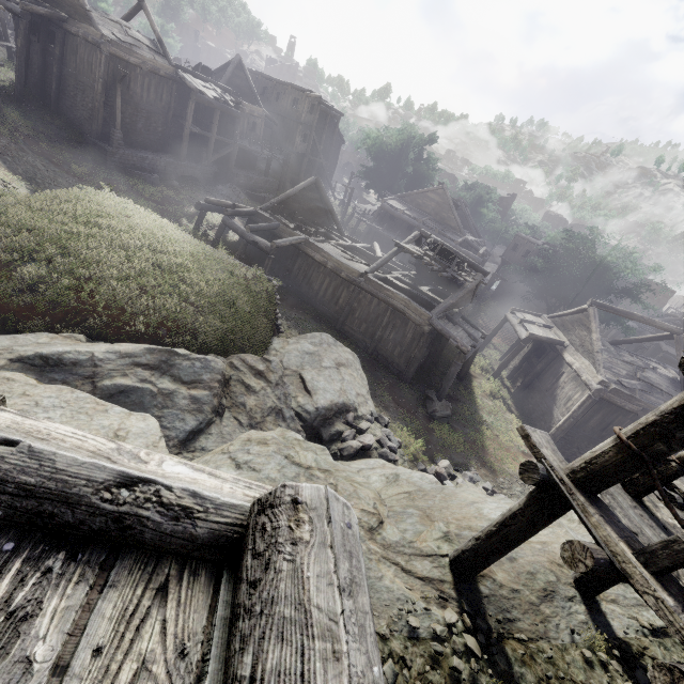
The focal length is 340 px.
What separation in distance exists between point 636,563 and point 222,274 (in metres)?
12.8

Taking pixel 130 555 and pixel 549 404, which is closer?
pixel 130 555

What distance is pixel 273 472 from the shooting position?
5902 mm

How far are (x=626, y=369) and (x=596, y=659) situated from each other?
1738cm

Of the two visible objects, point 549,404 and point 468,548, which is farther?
point 549,404

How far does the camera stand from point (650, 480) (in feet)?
14.5

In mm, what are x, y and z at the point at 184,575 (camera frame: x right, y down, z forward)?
(-625, 926, 1356)

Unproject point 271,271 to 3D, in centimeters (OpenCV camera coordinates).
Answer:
(-457, -457, 2231)

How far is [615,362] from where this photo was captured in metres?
18.0

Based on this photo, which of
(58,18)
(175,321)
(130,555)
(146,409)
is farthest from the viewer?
(58,18)

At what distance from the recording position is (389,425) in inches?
585

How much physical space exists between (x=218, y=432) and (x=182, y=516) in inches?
319

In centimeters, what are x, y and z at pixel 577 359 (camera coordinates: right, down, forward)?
(1346, 101, 1953)

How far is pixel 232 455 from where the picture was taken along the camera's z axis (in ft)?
20.5

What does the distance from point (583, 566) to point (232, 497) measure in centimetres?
370

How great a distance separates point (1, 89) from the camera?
78.8ft

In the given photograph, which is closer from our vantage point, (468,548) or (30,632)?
(30,632)

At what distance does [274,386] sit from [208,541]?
9.36 meters

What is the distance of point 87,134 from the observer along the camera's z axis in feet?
79.0

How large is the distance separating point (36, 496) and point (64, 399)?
561 centimetres

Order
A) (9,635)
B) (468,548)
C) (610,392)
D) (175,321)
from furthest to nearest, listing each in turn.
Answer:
(610,392) > (175,321) > (468,548) > (9,635)

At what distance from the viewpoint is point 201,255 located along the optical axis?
42.5 ft

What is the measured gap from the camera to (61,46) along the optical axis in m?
23.3
